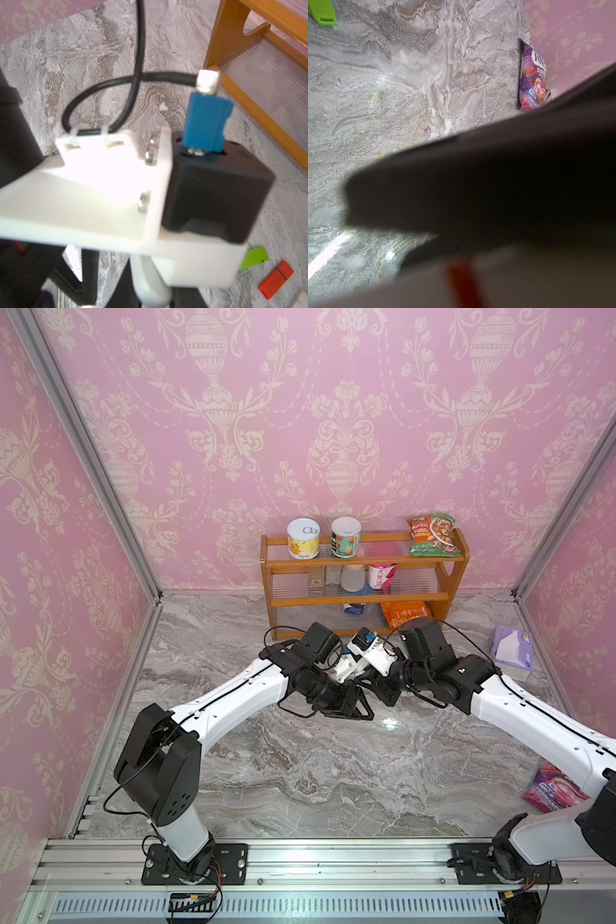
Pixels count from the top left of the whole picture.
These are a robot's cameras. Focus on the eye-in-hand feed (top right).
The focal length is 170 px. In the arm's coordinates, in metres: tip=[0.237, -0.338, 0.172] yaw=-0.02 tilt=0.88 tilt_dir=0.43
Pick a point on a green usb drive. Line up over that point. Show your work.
Green usb drive: pixel (322, 12)
Spot straight below the gripper: (368, 185)
Offset right in the picture ≈ -0.030 m
Offset up in the picture ≈ 0.159 m
Picture right, in the arm's axes = (cos(yaw), sin(yaw)) = (cos(-0.02), sin(-0.02)) = (1.000, -0.020)
Picture up, in the arm's axes = (-sin(yaw), cos(yaw)) = (0.020, 1.000)
Move = offset right × picture right + offset up × picture up = -0.030 × (1.000, -0.020) + 0.159 × (0.020, 1.000) = (-0.027, 0.160) m
Target = tip + move = (0.237, -0.338) + (-0.027, 0.160) = (0.210, -0.178) m
Distance to move = √((-0.027)² + 0.160²) = 0.162 m
Lined up already (within 0.02 m)? 0.162 ≥ 0.02, so no
